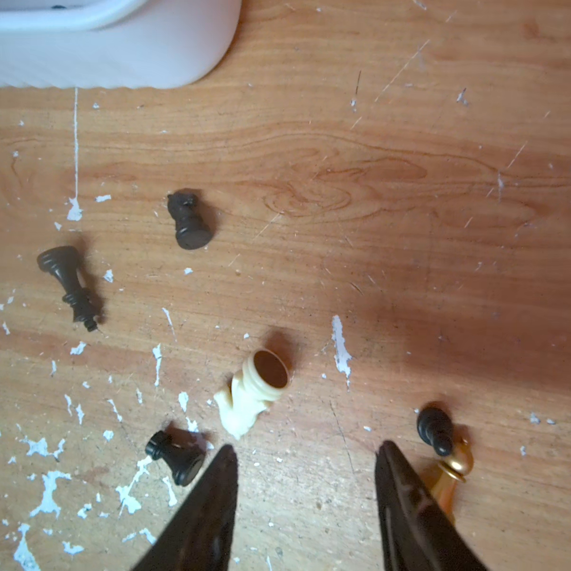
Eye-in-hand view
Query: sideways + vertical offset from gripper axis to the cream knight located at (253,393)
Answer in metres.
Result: It's 0.027 m left and 0.022 m down.
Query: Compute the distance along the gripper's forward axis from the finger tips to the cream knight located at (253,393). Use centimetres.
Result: Estimated 4.8 cm.
